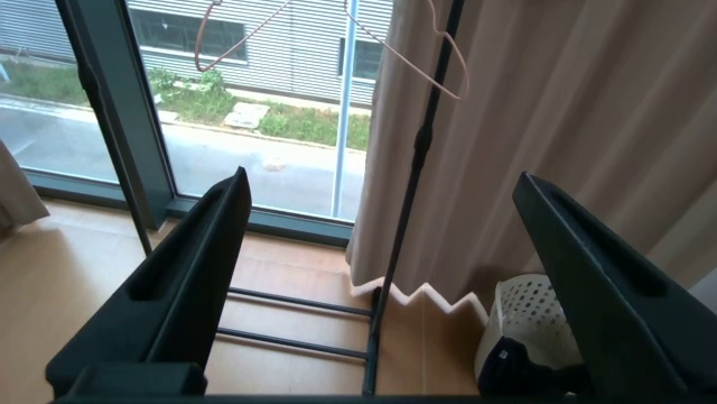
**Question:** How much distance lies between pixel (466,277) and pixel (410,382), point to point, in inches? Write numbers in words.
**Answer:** fifteen inches

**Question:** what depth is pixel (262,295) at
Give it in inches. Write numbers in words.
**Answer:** forty-seven inches

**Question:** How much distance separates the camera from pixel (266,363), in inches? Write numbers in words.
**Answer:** forty-two inches

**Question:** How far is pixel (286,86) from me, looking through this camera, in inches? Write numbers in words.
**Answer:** forty-seven inches

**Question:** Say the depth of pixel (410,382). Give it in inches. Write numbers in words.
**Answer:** forty-three inches

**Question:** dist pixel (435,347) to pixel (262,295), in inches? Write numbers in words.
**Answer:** twenty-three inches

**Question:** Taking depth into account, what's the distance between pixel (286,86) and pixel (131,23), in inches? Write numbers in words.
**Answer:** twenty inches

